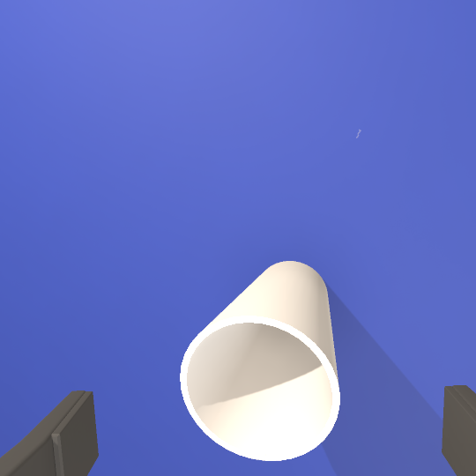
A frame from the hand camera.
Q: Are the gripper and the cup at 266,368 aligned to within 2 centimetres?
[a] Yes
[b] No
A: [b]
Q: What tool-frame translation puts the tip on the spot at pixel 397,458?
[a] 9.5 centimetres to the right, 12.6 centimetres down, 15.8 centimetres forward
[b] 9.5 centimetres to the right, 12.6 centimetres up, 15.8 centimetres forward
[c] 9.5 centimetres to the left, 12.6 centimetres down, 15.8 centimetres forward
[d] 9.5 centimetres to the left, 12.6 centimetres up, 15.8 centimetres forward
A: [a]
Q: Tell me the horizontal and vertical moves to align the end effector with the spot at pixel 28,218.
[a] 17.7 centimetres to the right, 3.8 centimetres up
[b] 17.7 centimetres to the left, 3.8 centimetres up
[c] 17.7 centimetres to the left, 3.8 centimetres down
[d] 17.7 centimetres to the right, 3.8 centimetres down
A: [b]
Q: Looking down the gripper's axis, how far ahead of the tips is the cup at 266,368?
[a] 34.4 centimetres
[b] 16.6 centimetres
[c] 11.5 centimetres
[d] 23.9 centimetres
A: [c]
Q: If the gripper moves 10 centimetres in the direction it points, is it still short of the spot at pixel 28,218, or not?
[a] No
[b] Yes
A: [b]
